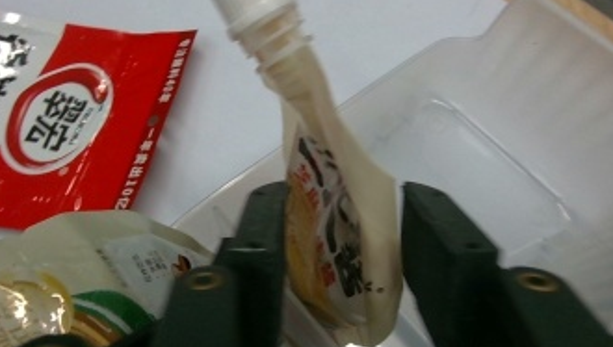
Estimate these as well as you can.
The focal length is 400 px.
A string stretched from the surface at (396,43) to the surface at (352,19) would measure 40 millimeters.
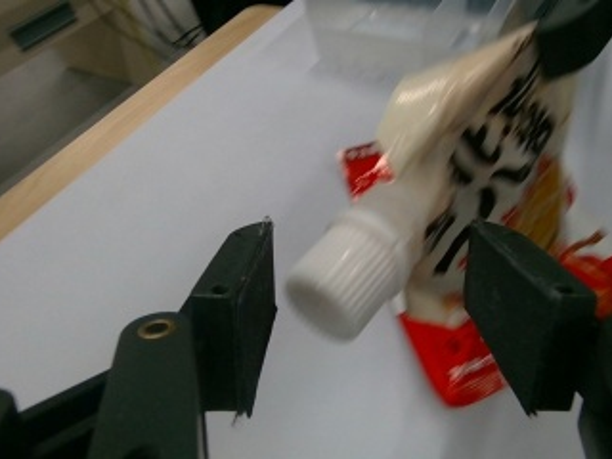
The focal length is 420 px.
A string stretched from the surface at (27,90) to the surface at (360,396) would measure 2085 millimeters.
